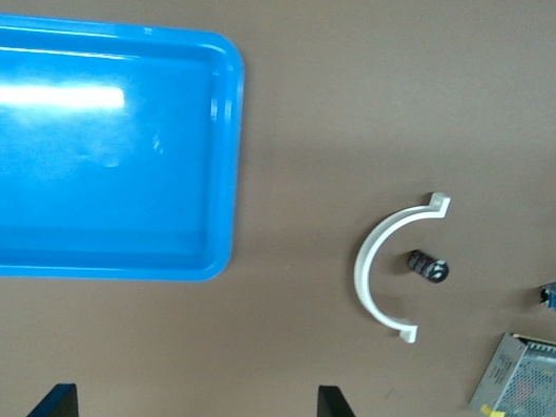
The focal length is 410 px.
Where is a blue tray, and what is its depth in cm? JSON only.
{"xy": [74, 145], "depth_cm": 44.7}
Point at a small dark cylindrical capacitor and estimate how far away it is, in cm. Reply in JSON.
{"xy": [433, 268], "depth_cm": 48.5}
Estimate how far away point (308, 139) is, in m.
0.469
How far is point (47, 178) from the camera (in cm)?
45.5
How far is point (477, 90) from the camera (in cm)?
46.8
